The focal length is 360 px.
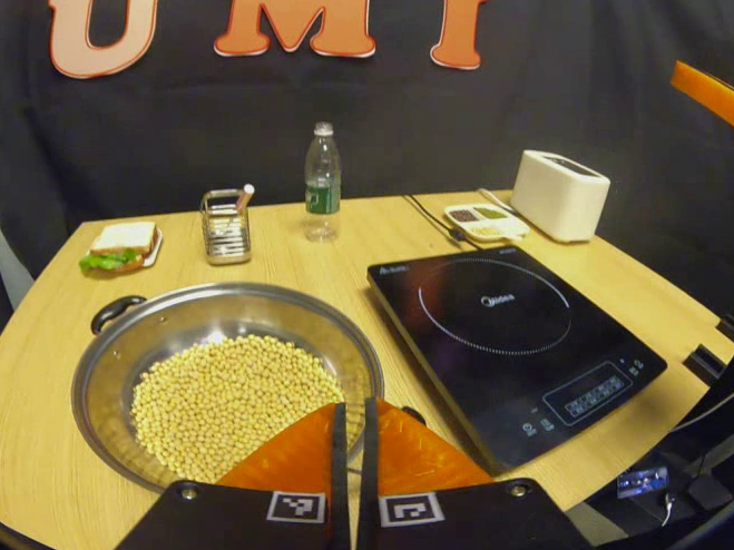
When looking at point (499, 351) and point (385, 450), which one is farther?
point (499, 351)

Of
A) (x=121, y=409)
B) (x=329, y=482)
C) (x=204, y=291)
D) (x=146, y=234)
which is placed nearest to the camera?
(x=329, y=482)

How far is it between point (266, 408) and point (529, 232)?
0.645 meters

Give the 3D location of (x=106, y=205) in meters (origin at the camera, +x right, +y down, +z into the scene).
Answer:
(-0.644, -0.175, 0.695)

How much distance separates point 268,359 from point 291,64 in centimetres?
63.2

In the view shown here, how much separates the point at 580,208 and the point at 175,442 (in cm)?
77.7

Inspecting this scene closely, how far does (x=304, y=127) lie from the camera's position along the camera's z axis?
70.5 centimetres

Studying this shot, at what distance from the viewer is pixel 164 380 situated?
0.306 m

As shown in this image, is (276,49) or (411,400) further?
(276,49)

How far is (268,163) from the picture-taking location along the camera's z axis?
740mm

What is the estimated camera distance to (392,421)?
0.124 m

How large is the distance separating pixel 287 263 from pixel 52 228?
68.0cm

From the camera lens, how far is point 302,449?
0.348 ft

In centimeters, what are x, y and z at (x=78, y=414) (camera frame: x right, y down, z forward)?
(-22.5, 13.9, 19.5)

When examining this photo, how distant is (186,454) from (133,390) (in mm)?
96

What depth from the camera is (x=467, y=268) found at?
0.487m

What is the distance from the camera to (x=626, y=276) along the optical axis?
1.854 ft

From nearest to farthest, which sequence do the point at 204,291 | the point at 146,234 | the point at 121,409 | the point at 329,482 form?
1. the point at 329,482
2. the point at 121,409
3. the point at 204,291
4. the point at 146,234

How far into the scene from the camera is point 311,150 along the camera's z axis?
56.2 centimetres

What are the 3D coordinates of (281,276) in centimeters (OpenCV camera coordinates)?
(-13.2, 0.5, 53.8)

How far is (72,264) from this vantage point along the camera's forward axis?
0.484 meters

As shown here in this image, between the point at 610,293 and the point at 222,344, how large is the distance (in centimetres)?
60.3

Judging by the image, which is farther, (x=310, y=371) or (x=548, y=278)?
(x=548, y=278)
